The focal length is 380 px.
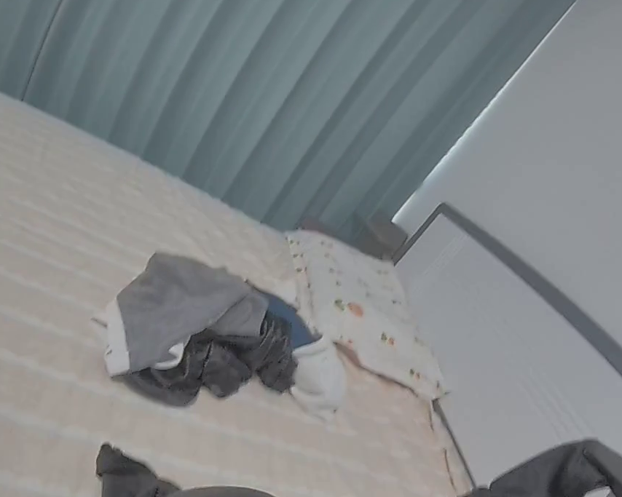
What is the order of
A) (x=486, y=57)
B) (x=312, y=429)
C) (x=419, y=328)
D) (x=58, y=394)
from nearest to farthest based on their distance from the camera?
(x=58, y=394)
(x=312, y=429)
(x=419, y=328)
(x=486, y=57)

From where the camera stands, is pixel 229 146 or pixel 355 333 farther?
pixel 229 146

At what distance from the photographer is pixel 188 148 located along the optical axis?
161.1 centimetres

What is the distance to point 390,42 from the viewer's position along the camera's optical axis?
1.551 metres

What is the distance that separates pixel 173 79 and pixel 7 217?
3.616ft

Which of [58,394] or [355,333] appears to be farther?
[355,333]

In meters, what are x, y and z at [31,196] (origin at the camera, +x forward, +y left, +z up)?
(0.686, 0.565, 0.139)

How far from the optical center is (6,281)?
1.512 ft

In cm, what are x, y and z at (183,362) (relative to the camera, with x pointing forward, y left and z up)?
(49.6, 18.1, -15.3)

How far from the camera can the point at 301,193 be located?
1.783 meters

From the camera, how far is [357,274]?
1.246 metres

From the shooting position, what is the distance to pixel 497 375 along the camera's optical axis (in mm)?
829

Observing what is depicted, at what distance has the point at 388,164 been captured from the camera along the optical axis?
177.0 cm

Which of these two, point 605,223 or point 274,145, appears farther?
point 274,145

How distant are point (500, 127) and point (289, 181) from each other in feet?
3.007

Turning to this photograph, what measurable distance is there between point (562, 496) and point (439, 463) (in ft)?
2.016

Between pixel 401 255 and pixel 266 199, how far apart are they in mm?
652

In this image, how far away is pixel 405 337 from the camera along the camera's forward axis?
97.2cm

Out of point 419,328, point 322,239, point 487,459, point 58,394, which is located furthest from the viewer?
point 322,239

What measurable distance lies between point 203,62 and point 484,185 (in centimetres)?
116.7

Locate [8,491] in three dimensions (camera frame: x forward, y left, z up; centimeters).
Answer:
(23.8, 28.7, -20.5)

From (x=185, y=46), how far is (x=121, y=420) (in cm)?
149.8

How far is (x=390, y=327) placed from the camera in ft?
3.158
